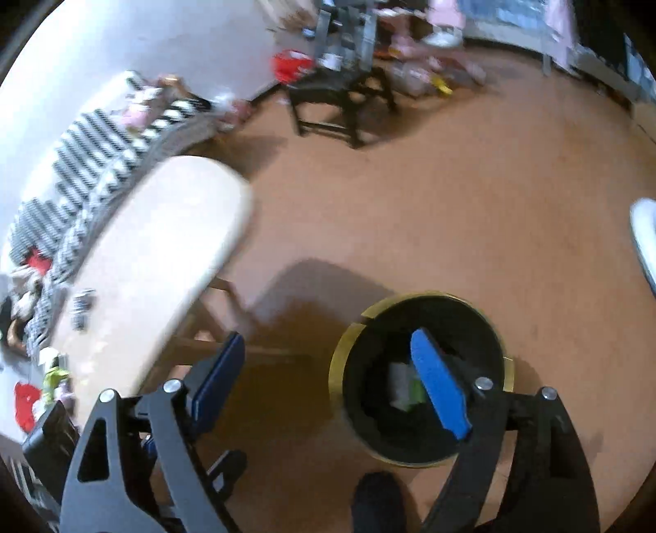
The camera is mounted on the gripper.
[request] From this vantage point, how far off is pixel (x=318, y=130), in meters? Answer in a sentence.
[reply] In this image, the depth of pixel (x=318, y=130) is roughly 1.154 meters.
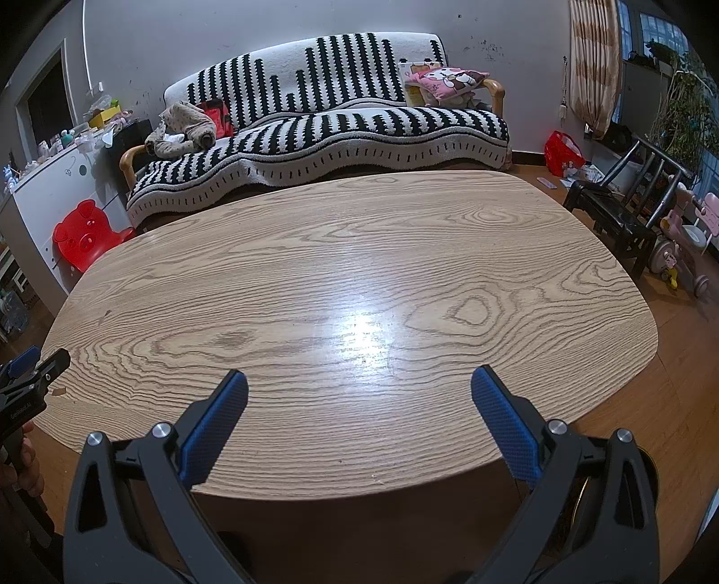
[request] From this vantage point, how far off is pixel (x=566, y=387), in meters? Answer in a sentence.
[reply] In this image, the depth of pixel (x=566, y=387) is roughly 0.198 meters.
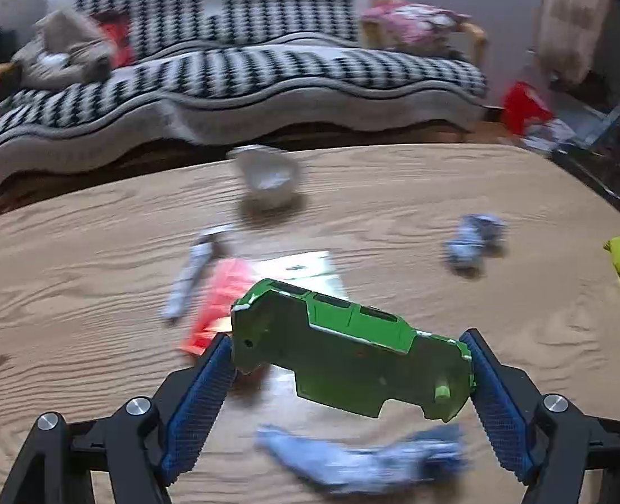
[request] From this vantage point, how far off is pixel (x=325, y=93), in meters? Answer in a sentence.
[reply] In this image, the depth of pixel (x=325, y=93) is roughly 0.861 meters.
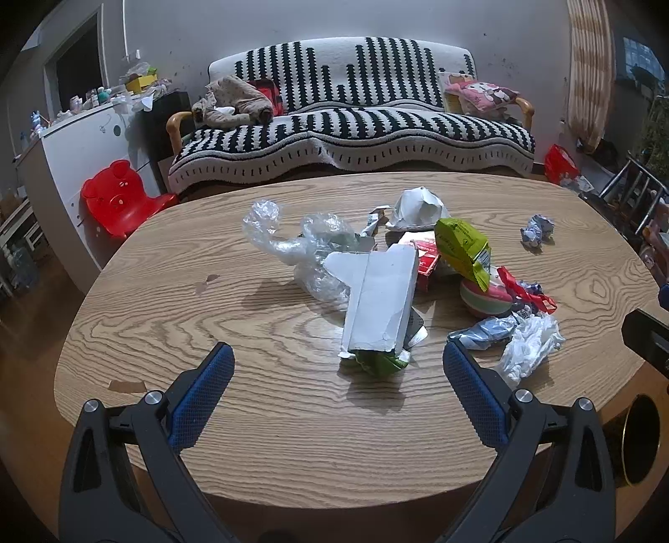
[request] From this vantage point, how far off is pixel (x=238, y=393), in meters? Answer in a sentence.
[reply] In this image, the depth of pixel (x=238, y=393) is roughly 0.201 meters.
